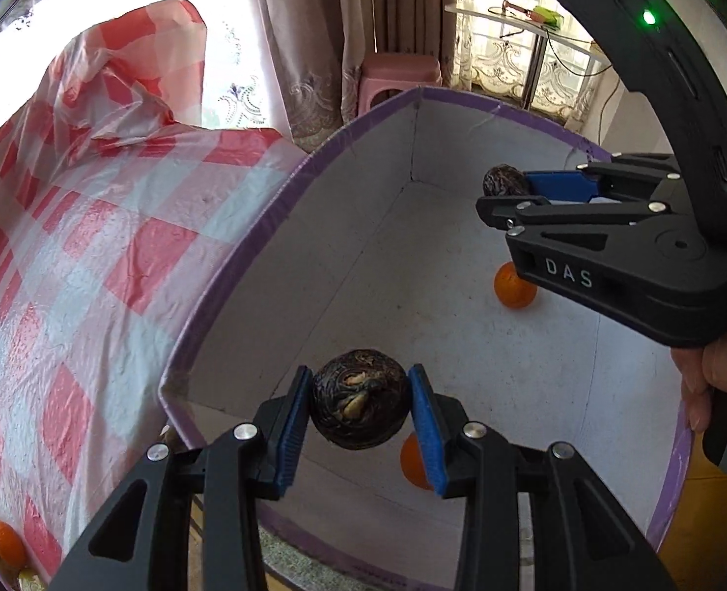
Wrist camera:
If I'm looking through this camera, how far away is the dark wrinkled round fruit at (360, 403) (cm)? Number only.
9.9

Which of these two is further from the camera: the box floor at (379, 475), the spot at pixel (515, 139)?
spot at pixel (515, 139)

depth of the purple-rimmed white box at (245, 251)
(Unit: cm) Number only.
13.7

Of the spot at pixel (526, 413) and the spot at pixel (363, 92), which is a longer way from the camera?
spot at pixel (363, 92)

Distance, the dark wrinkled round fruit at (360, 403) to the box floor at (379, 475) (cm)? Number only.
11.8

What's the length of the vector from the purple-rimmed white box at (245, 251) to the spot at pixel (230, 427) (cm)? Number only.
9.3

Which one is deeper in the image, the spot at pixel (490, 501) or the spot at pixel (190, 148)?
spot at pixel (190, 148)

